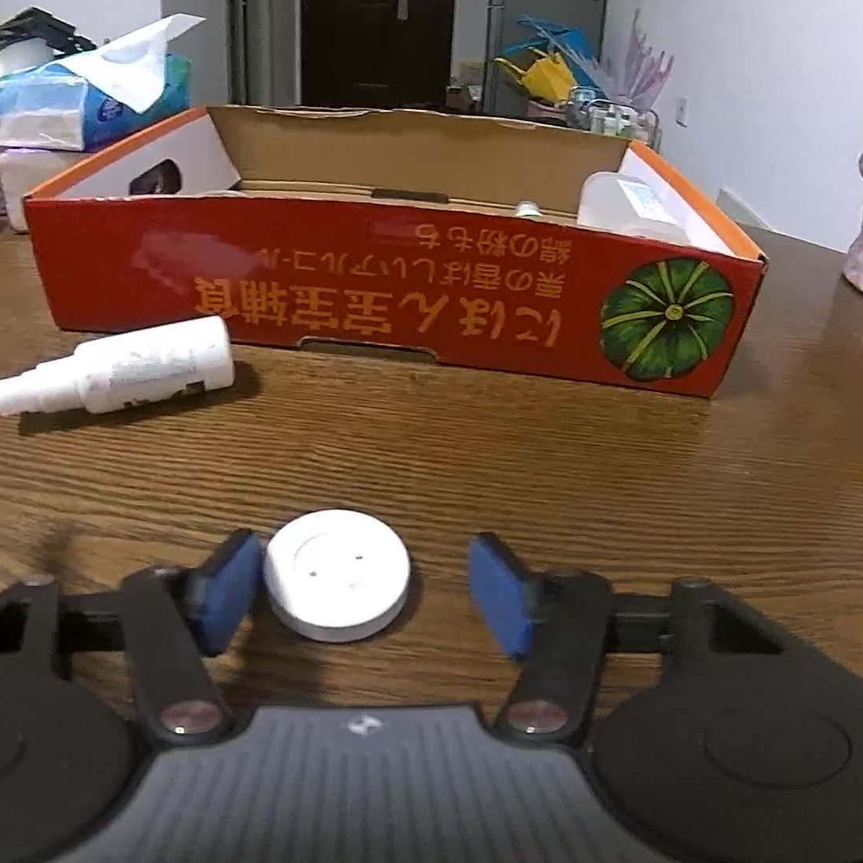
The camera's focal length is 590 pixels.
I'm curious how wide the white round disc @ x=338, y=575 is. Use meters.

around 0.038 m

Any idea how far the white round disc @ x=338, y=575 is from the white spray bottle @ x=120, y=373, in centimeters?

around 12.0 cm

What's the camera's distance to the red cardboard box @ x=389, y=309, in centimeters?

around 23.9 cm

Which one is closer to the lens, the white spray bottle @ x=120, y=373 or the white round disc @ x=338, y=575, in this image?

the white round disc

